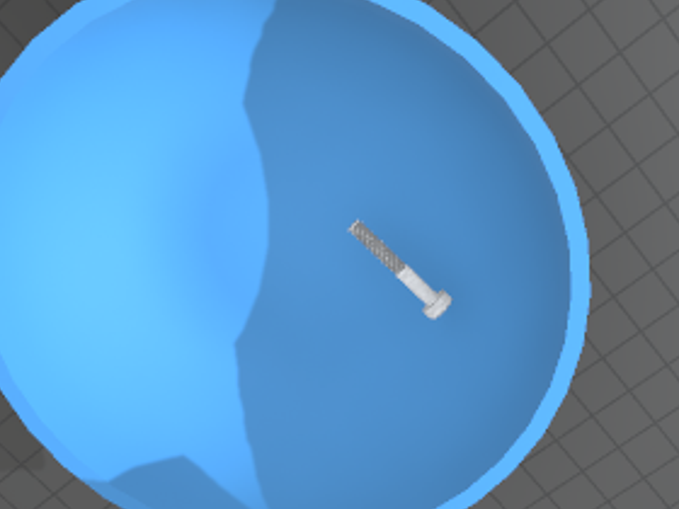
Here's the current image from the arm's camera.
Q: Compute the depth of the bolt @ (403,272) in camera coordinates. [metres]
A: 0.177 metres.
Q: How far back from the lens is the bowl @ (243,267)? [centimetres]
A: 18.8 centimetres.
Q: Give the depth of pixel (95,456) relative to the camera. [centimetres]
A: 17.3 centimetres.
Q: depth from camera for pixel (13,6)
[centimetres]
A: 18.4 centimetres.
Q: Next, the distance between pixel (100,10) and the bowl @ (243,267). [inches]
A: 2.3 inches.
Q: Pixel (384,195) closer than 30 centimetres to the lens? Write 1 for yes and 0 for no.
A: 1
